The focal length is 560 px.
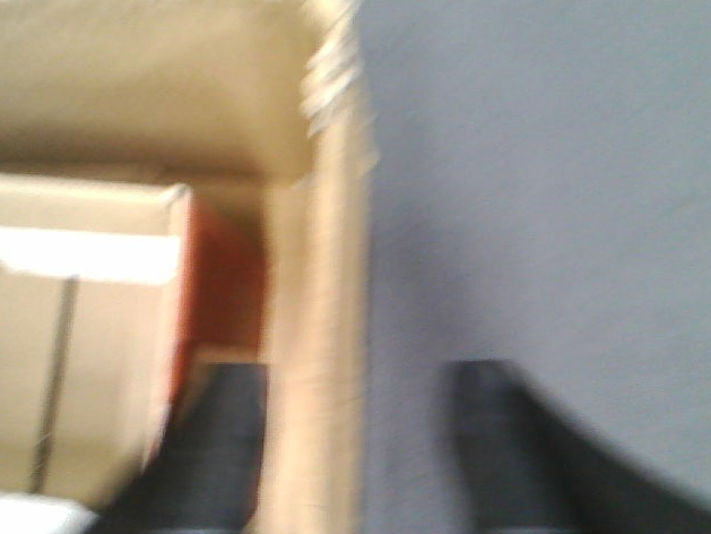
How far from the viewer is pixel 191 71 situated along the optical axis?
0.868ft

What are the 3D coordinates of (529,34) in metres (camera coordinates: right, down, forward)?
(0.127, -0.169, 0.405)

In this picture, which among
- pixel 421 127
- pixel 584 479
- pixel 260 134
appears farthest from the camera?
pixel 421 127

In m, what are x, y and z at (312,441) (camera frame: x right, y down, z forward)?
(-0.024, 0.099, 0.320)

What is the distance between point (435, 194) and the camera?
383 millimetres

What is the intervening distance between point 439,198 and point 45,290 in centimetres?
25.9

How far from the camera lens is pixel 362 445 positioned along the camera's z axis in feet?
1.100

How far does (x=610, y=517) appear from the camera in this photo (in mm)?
68

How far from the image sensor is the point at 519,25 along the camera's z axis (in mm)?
407

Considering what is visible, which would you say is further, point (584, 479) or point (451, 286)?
point (451, 286)

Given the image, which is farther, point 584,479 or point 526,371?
point 526,371

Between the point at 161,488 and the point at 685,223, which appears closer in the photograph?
the point at 161,488

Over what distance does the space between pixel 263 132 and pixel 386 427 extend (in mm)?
187

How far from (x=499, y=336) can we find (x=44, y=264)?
0.915ft

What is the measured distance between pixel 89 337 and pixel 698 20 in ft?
1.482

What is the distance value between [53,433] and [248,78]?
0.771 ft

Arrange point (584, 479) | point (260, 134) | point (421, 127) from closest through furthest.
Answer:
point (584, 479) < point (260, 134) < point (421, 127)

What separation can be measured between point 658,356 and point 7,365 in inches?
15.62

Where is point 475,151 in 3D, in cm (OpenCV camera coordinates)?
(8.4, -8.1, 39.1)

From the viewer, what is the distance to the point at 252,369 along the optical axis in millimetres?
105

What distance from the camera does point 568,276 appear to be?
14.39 inches

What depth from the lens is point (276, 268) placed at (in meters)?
0.366

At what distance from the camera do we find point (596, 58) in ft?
1.310
